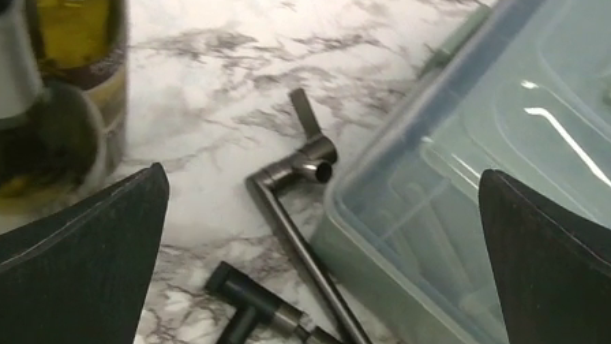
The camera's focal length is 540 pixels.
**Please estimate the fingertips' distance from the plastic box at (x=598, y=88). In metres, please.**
Approx. 0.279m

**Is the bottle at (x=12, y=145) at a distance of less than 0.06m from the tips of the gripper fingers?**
No

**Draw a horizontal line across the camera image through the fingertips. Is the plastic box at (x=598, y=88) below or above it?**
Above

